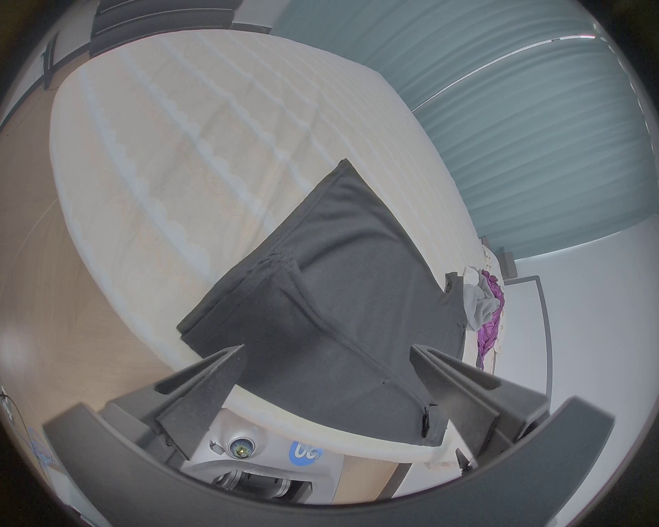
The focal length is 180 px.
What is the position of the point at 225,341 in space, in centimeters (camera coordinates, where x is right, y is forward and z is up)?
(-8.4, 12.5, -6.3)

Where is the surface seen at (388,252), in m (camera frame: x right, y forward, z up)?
(0.096, 0.284, 0.018)

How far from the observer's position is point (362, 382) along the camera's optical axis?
0.201 metres

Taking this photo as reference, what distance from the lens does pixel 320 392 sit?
16.5cm

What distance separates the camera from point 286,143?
0.208 meters

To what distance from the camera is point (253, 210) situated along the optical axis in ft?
0.551

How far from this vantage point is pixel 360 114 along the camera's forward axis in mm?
374

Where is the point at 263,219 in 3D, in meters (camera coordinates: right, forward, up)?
(-0.067, 0.173, 0.045)

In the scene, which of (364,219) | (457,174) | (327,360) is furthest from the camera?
(457,174)

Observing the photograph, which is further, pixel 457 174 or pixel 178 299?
pixel 457 174

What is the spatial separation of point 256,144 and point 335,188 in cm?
11.9

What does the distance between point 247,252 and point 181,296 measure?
69 mm

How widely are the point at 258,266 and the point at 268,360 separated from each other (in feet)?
0.281

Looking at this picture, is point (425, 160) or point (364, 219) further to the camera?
point (425, 160)

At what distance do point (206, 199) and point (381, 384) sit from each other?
1.011 ft

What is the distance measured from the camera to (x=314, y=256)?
19.7 centimetres

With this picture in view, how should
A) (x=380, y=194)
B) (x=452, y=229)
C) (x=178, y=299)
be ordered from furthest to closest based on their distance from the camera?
(x=452, y=229) > (x=380, y=194) > (x=178, y=299)

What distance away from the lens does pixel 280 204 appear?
188 millimetres

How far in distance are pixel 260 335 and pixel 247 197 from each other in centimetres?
13.3

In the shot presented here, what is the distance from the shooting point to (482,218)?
1.347 metres

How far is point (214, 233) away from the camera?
0.465 ft

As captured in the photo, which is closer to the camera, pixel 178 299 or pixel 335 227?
pixel 178 299

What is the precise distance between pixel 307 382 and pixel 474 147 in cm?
177.9
